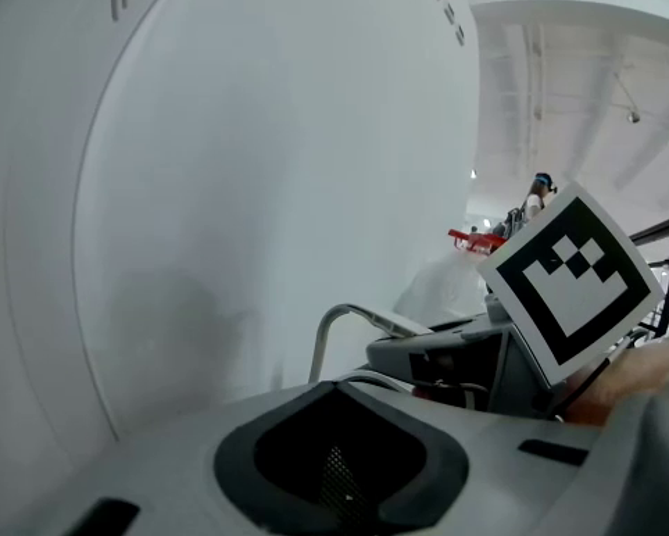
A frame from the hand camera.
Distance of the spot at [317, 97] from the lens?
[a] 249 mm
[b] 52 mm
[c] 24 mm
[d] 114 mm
[a] 249 mm
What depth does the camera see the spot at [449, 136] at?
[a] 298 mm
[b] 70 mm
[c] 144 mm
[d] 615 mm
[d] 615 mm
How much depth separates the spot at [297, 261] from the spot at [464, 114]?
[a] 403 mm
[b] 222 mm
[a] 403 mm
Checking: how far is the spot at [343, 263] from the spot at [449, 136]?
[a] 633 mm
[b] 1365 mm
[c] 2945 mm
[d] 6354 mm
[a] 633 mm
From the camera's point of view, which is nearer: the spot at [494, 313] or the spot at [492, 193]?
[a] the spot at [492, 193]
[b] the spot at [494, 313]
[b] the spot at [494, 313]
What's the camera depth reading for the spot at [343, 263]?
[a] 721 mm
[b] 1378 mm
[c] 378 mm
[c] 378 mm
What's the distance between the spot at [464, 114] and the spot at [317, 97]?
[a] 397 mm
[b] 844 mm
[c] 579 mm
[b] 844 mm
